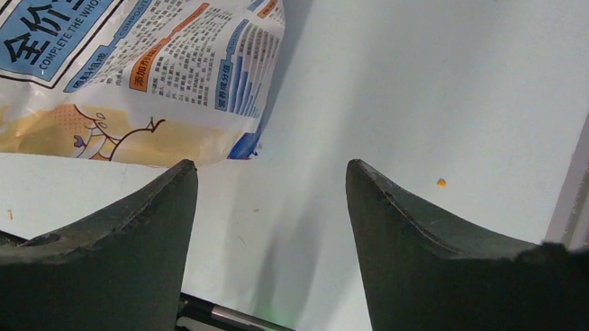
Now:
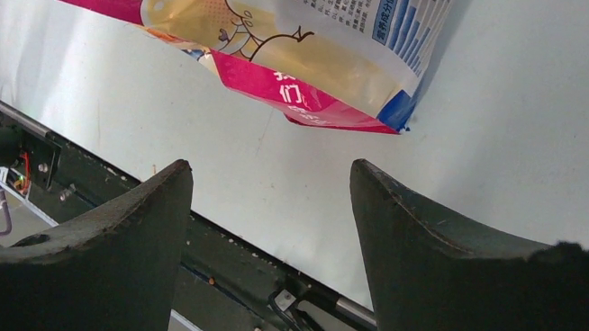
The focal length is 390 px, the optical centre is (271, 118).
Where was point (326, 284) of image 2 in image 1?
[201, 297]
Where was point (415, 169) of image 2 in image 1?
[265, 187]
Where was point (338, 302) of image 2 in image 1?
[213, 311]
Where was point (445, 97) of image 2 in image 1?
[283, 124]
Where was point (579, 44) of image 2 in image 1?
[376, 78]
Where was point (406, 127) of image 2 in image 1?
[254, 152]
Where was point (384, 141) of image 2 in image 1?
[238, 165]
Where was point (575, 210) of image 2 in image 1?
hidden
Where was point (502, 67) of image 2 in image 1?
[325, 98]
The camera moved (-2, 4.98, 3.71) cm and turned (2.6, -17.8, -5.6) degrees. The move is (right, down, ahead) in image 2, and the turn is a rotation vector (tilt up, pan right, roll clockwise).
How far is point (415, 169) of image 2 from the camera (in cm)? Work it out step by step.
Same point in image 1: (265, 187)
Lens distortion: small
Without the rotation = (265, 187) rotated by (-2.6, 17.8, 5.6) degrees = (382, 214)
Shift in y = 214 - 169 = 45 px
Pixels from centre = 214 - 118 = 96 px
Depth = (focal length × move down - pixels from centre × move ahead) / shift = (390 × 4.98 - 96 × 3.71) / 45 = (1942.2 - 356.16) / 45 = 1586.04 / 45 = 35.2 cm
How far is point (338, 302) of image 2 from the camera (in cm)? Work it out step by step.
Same point in image 1: (213, 311)
Lens distortion: small
Without the rotation = (213, 311) rotated by (-2.6, 17.8, 5.6) degrees = (315, 332)
Shift in y = 332 - 302 = 30 px
Pixels from centre = 332 - 118 = 214 px
Depth = (focal length × move down - pixels from centre × move ahead) / shift = (390 × 4.98 - 214 × 3.71) / 30 = (1942.2 - 793.94) / 30 = 1148.26 / 30 = 38.3 cm
